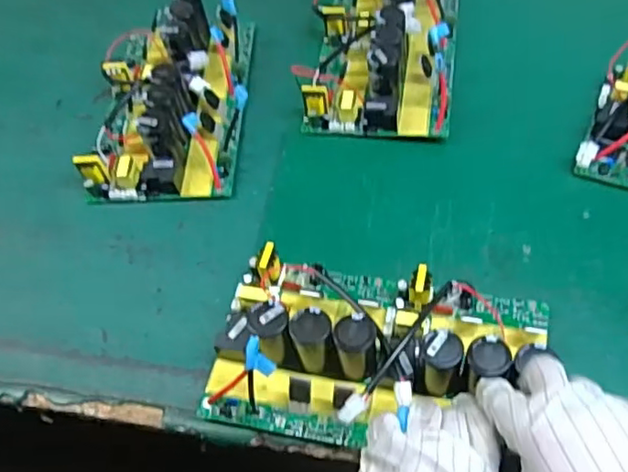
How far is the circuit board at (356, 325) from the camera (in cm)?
43.0
